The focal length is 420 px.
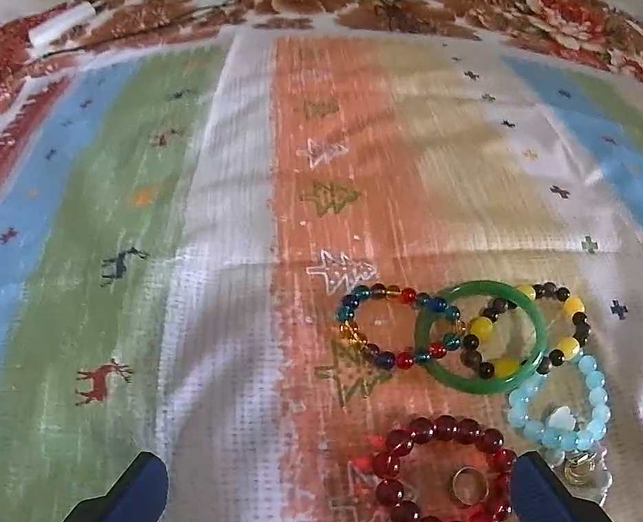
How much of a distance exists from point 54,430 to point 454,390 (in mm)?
219

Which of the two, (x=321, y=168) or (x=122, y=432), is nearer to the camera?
(x=122, y=432)

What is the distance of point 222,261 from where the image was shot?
10.33 inches

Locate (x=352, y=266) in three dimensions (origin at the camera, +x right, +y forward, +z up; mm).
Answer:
(19, 262, -3)

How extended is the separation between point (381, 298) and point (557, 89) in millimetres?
444

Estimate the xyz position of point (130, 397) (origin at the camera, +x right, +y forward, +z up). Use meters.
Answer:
(-0.101, 0.197, -0.068)

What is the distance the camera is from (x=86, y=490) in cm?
16.3

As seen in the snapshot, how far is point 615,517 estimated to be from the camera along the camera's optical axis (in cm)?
15.1

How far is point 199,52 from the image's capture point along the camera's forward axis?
49.9cm

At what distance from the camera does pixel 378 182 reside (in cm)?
31.5

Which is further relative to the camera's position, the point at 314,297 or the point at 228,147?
the point at 228,147

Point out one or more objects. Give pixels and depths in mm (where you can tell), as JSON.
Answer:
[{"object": "red bead bracelet", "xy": [441, 489]}, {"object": "multicolour bead bracelet", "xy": [393, 327]}, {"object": "striped cloth", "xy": [193, 300], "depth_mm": 240}, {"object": "green bangle", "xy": [481, 338]}]

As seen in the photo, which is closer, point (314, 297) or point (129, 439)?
point (129, 439)

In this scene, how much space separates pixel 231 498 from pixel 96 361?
0.11m

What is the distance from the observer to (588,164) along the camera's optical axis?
0.35 m

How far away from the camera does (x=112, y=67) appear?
50.0cm

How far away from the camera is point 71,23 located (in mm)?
635

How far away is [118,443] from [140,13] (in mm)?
737
